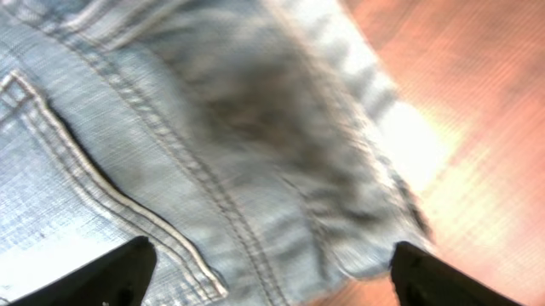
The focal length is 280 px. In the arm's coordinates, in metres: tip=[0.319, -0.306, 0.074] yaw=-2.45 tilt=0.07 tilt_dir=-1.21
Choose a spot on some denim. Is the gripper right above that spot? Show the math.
Denim: pixel (193, 110)
Where the gripper would land: (269, 160)
Gap right in the picture ≈ -0.043 m
Gap up in the picture ≈ 0.031 m
Picture right, in the arm's axes = (cos(yaw), sin(yaw)) = (cos(-2.45), sin(-2.45)) = (-0.770, -0.638)
Picture up, in the arm's axes = (-sin(yaw), cos(yaw)) = (0.638, -0.770)
Move = gap right × picture right + gap up × picture up = -0.043 × (-0.770, -0.638) + 0.031 × (0.638, -0.770) = (0.053, 0.004) m
Goal = tip + move = (0.319, -0.306) + (0.053, 0.004) = (0.372, -0.302) m
Length of the move = √(0.053² + 0.004²) = 0.053 m
Lined up (within 0.02 m)? 0.053 ≥ 0.02, so no
